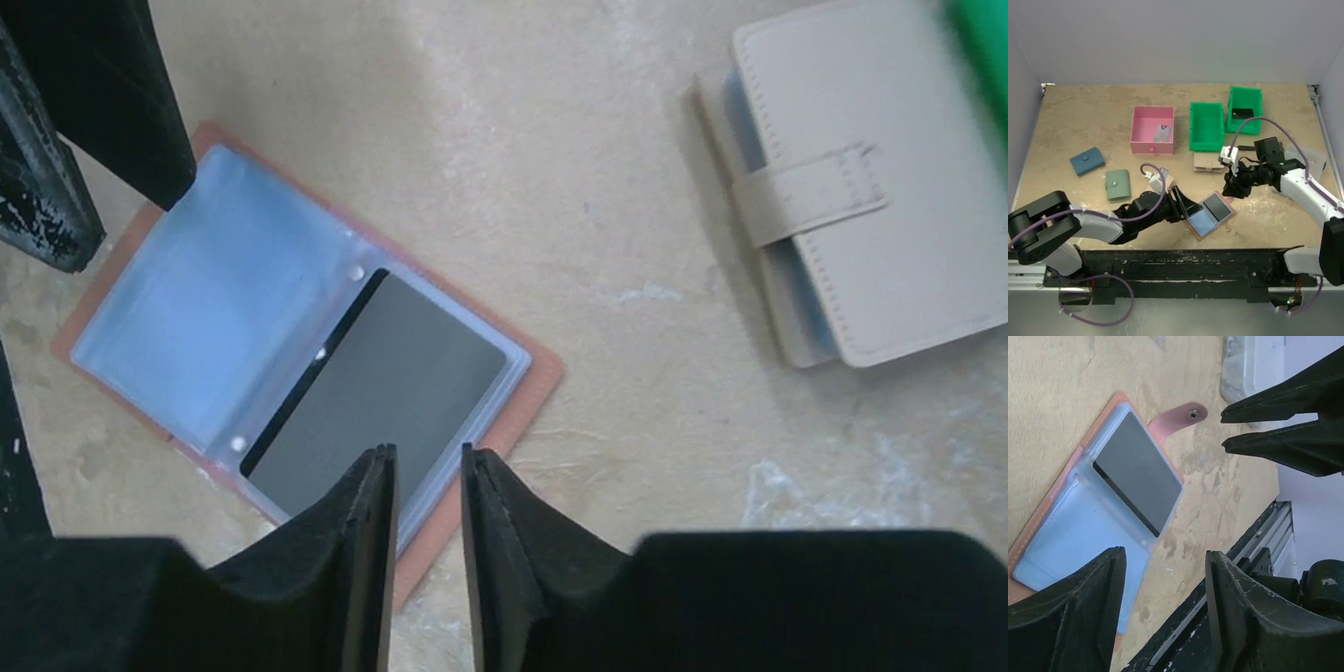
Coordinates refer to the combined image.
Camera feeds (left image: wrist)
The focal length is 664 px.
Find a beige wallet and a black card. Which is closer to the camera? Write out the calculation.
Beige wallet: at (872, 254), depth ≈ 18.6 cm
Black card: at (391, 383), depth ≈ 21.9 cm
Comparison: 18.6 < 21.9
Closer to the camera: beige wallet
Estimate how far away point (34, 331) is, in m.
0.253
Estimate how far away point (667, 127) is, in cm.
22.8
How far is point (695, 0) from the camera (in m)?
0.231
